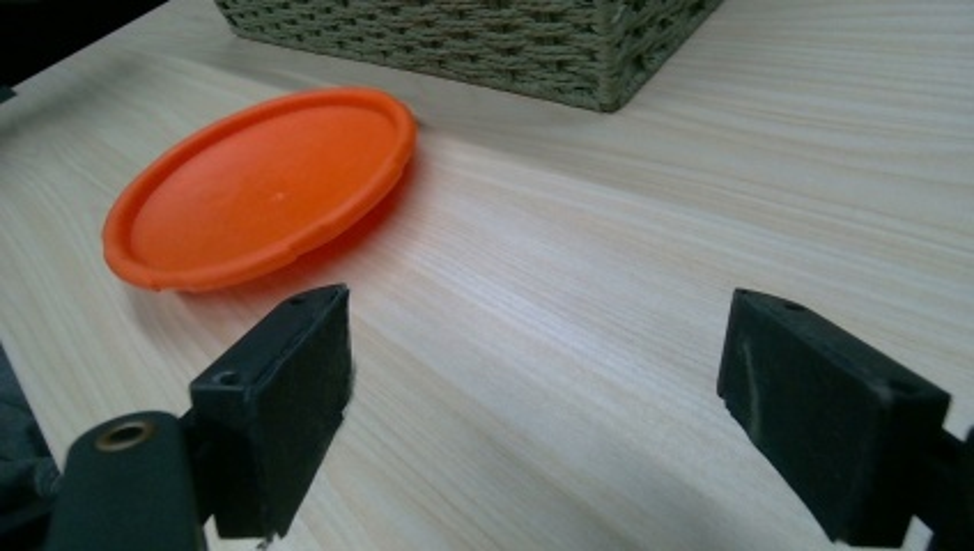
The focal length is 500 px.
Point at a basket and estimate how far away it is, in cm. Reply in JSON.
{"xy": [573, 51], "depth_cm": 21.7}
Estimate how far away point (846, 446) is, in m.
0.07
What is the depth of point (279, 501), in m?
0.07
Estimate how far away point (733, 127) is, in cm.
20.2
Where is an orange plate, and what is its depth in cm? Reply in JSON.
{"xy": [265, 184], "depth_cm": 25.3}
